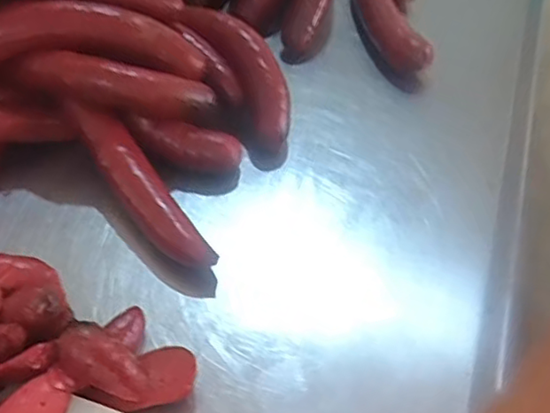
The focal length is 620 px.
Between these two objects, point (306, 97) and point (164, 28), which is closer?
point (164, 28)

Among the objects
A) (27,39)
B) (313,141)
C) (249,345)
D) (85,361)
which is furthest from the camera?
(313,141)

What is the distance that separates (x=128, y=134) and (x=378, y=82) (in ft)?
0.904

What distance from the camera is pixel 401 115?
627 mm

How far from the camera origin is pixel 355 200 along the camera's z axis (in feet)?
1.851

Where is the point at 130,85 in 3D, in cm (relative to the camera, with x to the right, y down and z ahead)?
(-12.3, -10.2, 52.2)

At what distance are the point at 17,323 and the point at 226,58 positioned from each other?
0.318 metres

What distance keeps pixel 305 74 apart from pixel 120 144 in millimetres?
227

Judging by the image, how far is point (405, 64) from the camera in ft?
2.174

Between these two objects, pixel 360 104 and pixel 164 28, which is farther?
pixel 360 104

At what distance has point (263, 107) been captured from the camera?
0.571m

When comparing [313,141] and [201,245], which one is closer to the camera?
[201,245]

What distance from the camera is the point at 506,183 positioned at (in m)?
0.569

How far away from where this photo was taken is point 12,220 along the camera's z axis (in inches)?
20.69

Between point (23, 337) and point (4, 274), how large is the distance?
65 millimetres

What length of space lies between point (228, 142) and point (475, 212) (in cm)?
22.0

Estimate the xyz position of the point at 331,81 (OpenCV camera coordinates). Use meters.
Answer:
(0.058, -0.128, 0.656)

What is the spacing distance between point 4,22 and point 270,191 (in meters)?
0.274

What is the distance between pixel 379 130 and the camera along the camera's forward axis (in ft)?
2.019

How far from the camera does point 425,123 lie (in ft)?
2.039

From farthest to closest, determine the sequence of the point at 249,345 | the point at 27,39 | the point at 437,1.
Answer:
1. the point at 437,1
2. the point at 27,39
3. the point at 249,345

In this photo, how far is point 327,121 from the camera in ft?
2.031

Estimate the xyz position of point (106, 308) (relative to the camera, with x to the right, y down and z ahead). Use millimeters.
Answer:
(-131, 79, 468)
